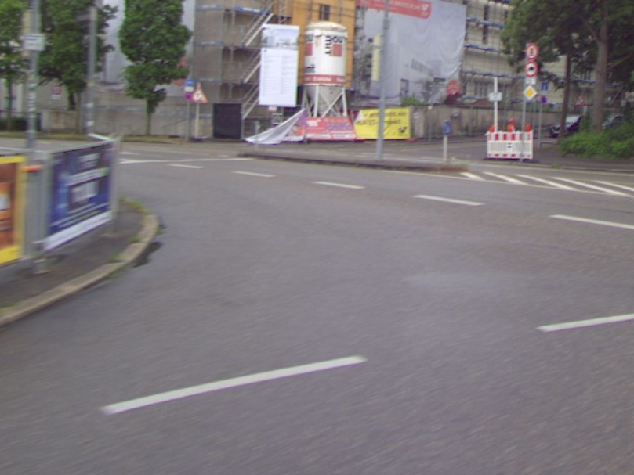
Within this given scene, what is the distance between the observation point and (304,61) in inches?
1842

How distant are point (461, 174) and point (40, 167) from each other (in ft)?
40.1

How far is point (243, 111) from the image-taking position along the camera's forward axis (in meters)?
41.2

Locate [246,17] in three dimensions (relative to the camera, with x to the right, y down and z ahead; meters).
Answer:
(-4.16, -12.62, 45.79)

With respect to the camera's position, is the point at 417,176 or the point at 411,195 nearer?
the point at 411,195

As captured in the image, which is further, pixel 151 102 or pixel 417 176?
pixel 151 102

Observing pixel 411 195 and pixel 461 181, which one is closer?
pixel 411 195

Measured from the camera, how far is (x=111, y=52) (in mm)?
51525

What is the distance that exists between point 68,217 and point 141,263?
2.66ft

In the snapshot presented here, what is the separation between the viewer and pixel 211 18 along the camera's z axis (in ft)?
150

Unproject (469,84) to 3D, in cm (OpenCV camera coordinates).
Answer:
(1249, -1194, 6162)

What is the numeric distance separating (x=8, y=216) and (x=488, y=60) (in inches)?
2376

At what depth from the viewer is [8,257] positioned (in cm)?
664

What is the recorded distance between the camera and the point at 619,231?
31.4 feet

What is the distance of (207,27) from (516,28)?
19767mm

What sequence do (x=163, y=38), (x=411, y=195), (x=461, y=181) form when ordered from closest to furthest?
1. (x=411, y=195)
2. (x=461, y=181)
3. (x=163, y=38)

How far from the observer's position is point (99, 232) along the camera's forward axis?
9.27 metres

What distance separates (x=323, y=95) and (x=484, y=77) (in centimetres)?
2387

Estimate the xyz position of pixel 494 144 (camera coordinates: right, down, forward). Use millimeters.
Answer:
(6729, -3359, 28718)

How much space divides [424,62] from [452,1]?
18.3 ft

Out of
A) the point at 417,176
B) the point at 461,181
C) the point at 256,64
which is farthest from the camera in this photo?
the point at 256,64

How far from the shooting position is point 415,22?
54.2m

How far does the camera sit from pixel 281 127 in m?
40.9
